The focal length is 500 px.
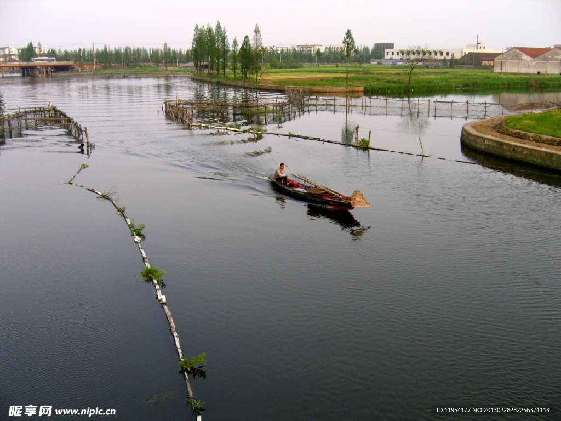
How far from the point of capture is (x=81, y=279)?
2095 centimetres

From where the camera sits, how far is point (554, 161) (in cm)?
3625

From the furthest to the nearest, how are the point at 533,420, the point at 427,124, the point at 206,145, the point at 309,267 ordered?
the point at 427,124
the point at 206,145
the point at 309,267
the point at 533,420

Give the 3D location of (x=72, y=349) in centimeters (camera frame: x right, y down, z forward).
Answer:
(-670, 448, 1612)

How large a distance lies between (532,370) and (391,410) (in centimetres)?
480

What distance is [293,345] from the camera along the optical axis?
644 inches

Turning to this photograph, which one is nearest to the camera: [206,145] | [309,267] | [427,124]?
[309,267]

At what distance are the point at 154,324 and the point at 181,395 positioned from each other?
3.97m

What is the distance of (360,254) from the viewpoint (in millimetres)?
23250

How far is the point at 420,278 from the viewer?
20.6m

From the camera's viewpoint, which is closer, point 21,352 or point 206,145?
point 21,352

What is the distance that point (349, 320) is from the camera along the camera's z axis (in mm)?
17719

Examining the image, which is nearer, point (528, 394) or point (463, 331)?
point (528, 394)

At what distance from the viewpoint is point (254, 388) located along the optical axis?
568 inches

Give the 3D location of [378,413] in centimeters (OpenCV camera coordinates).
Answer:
(267, 551, 1357)

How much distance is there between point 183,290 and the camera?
19.9 metres

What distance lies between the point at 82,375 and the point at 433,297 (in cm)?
1261

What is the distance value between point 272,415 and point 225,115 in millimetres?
63328

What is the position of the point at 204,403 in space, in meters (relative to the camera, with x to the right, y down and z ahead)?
(-2.13, 5.38, 13.97)

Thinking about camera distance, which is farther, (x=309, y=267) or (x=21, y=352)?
(x=309, y=267)

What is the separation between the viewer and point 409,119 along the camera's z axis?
6806cm

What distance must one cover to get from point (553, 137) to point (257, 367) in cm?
3455

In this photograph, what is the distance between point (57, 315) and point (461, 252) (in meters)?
17.1
